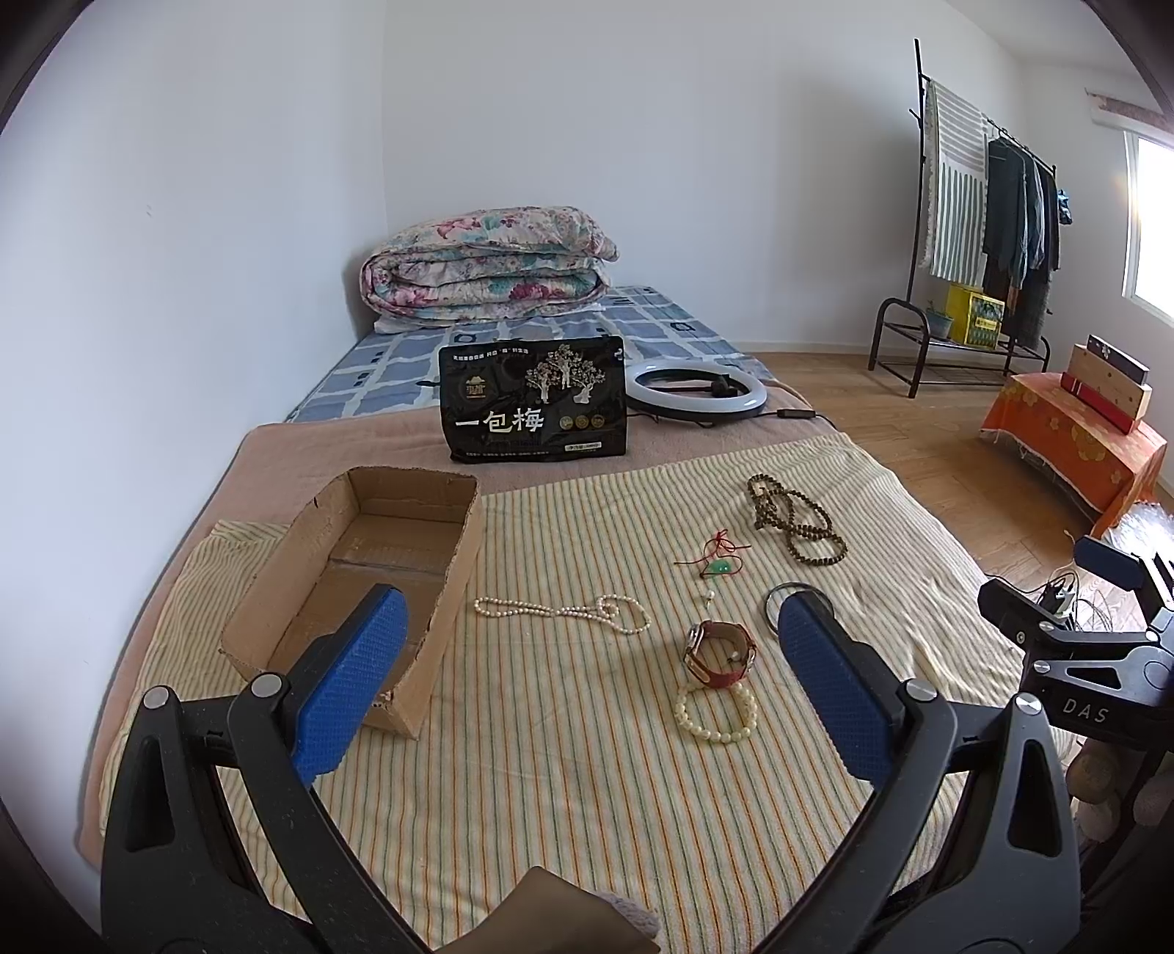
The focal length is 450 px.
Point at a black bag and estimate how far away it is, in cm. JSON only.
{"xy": [535, 400], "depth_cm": 56.1}
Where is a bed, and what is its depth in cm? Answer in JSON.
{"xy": [587, 821], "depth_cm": 21.9}
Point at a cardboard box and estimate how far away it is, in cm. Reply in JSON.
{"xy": [308, 579], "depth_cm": 36.8}
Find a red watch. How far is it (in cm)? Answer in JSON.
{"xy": [720, 652], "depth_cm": 33.2}
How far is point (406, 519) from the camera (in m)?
0.47
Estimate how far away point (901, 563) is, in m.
0.40
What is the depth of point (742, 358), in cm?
96.1
